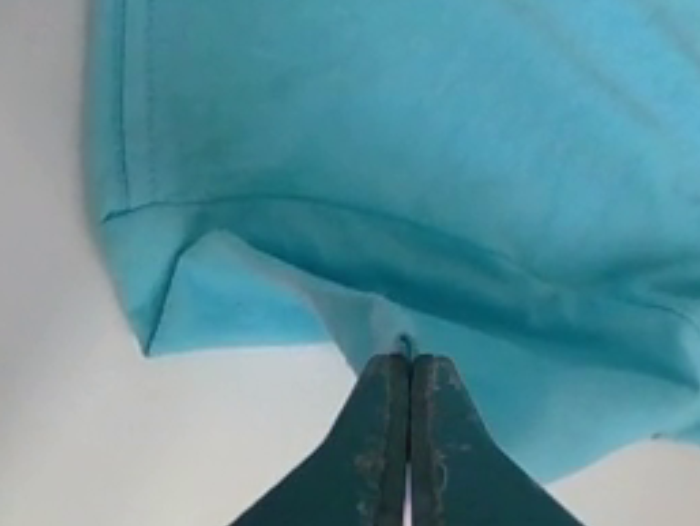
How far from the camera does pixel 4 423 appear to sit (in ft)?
0.859

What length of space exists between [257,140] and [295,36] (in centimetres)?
2.7

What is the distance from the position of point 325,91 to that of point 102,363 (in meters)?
0.087

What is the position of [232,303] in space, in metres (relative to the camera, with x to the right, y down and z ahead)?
(-0.029, 0.010, 0.269)

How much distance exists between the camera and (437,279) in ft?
0.931

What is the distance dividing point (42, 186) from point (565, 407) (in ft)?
0.503

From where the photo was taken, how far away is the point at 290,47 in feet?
0.851

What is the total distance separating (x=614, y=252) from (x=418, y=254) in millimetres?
61

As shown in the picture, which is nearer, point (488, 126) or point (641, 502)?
point (488, 126)

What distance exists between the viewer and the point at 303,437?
28.8 cm

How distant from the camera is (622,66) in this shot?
287mm

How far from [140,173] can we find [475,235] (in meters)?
0.090

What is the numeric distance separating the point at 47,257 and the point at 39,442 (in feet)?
0.154

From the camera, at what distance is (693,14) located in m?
0.291

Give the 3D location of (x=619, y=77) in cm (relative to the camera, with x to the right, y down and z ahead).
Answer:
(7.4, -5.1, 28.8)

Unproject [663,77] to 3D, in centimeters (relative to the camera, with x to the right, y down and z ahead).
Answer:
(8.8, -5.2, 29.2)

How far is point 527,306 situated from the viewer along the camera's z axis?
0.294 m

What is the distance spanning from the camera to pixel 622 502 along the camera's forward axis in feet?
1.078

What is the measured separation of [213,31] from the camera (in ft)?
0.828
